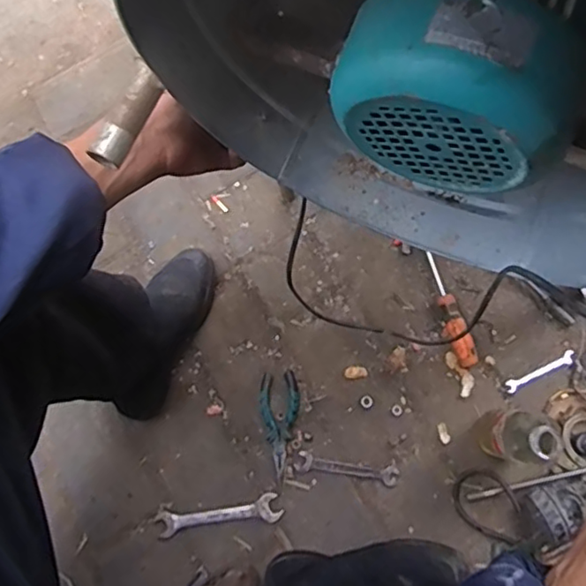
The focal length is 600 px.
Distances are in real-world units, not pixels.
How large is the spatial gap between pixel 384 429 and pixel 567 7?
0.70 meters

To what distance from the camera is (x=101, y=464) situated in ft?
3.09

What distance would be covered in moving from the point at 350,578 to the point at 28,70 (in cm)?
123.9

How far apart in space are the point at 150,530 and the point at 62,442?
0.622 ft

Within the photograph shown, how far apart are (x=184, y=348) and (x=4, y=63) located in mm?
881

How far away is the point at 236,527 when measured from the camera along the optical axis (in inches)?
35.38

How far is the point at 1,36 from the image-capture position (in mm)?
1347

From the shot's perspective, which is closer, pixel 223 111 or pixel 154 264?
pixel 223 111

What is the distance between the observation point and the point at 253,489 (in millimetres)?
905

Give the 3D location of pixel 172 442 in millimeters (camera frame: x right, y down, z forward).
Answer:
(-179, 218, 931)

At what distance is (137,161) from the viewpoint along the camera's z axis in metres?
0.48

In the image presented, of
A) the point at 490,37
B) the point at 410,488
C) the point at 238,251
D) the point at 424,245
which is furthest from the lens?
the point at 238,251

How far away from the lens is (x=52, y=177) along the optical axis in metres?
0.43

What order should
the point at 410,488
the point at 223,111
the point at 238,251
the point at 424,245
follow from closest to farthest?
the point at 223,111, the point at 424,245, the point at 410,488, the point at 238,251

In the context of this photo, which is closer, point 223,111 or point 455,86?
point 455,86

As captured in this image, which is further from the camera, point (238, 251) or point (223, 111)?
point (238, 251)

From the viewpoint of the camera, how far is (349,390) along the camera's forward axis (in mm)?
918

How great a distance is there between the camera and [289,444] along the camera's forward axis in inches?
35.63

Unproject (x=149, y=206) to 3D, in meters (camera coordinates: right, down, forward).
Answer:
(-0.241, -0.149, 0.997)

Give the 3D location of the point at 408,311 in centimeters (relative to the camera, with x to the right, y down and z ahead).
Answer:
(17.9, 2.5, 93.5)

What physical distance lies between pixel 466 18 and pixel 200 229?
757mm

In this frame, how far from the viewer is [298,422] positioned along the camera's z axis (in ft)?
3.01

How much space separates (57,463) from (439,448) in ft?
1.87
